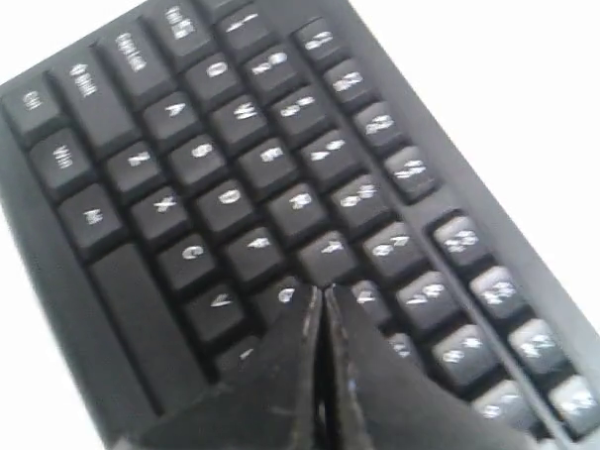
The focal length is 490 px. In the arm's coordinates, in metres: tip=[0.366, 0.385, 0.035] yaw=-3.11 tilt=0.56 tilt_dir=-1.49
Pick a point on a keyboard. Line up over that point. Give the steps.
Keyboard: pixel (225, 150)
Where the gripper would land: (322, 340)
Error right in the image ≈ -0.033 m
Error up in the image ≈ 0.061 m
Image right, in the arm's axes = (cos(yaw), sin(yaw)) = (cos(-3.11), sin(-3.11)) = (-1.000, -0.032)
Image up, in the arm's axes = (-sin(yaw), cos(yaw)) = (0.032, -1.000)
Move = error right × image right + error up × image up = -0.033 × (-1.000, -0.032) + 0.061 × (0.032, -1.000) = (0.035, -0.060) m
New position = tip + move = (0.366, 0.385) + (0.035, -0.060) = (0.401, 0.325) m
Length of the move = √(0.035² + (-0.060)²) = 0.069 m
Already lined up (within 0.02 m)? 0.069 ≥ 0.02, so no
